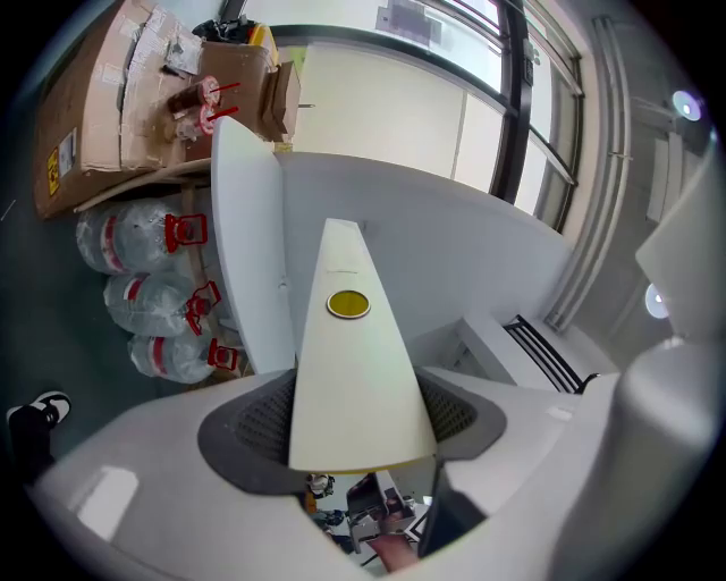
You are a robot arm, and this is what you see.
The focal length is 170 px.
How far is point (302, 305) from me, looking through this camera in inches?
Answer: 46.2
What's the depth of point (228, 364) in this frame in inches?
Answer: 24.8
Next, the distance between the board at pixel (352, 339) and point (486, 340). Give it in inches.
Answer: 70.6
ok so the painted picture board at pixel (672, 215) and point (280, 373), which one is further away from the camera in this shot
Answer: Can't see any painted picture board.
